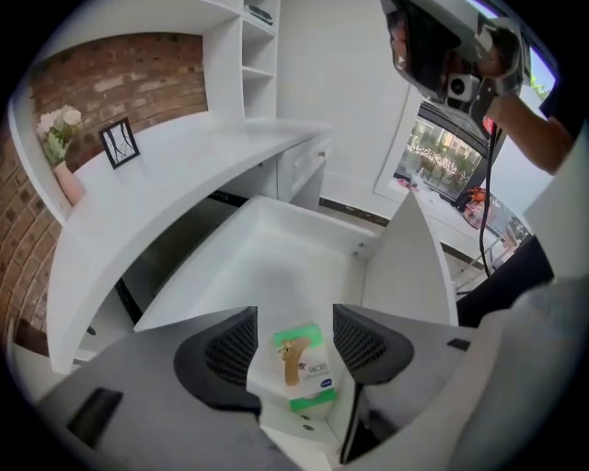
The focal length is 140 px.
nearer to lens (the surface at <332, 293> / the drawer at <275, 248>): the surface at <332, 293>
camera distance the surface at <390, 184> minus the surface at <311, 298>: 26.5 in
depth to the surface at <398, 204>: 36.9 in
the surface at <359, 244> camera depth: 10.3 in
nearer of the surface at <242, 215> and the surface at <338, 196>: the surface at <242, 215>
